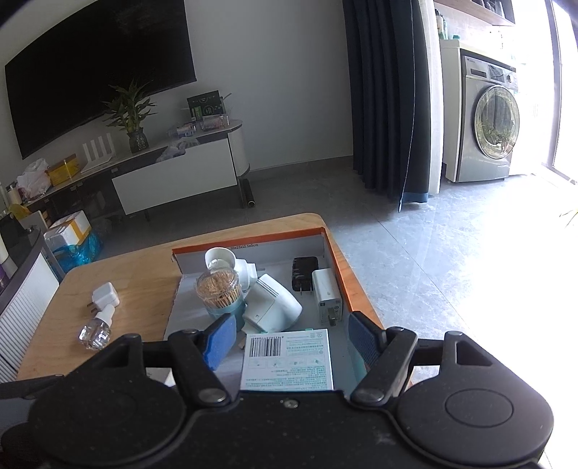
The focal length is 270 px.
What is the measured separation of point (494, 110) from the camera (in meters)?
1.096

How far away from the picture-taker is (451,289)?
77.7 cm

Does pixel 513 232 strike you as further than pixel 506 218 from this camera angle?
No

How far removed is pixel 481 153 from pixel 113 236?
7.440ft

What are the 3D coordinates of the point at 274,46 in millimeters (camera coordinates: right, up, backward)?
(-94, 1152, -1178)

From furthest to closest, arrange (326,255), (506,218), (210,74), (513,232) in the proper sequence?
(210,74) > (506,218) > (513,232) > (326,255)

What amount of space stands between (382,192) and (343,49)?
899 millimetres

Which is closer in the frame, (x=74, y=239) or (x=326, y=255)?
(x=326, y=255)

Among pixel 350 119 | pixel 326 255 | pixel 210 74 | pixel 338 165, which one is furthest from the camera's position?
pixel 338 165

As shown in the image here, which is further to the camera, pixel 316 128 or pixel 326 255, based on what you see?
pixel 316 128

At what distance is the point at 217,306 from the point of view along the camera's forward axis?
0.261 meters

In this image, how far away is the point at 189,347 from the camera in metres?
0.080

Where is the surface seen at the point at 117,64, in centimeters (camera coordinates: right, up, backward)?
(-94.1, 102.7, -96.3)

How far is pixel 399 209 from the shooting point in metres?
1.137

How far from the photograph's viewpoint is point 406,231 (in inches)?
41.64

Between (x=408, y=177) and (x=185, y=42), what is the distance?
52.91 inches

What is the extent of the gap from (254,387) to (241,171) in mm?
1217

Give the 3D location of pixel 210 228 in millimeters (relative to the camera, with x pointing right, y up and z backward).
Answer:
(-388, 120, -1268)

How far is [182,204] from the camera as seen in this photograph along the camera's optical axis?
5.046ft

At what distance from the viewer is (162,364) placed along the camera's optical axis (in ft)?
0.275

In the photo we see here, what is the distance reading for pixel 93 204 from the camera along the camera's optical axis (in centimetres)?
127.0

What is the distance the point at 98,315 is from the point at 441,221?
4.126 feet

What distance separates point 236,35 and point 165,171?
86.9 cm
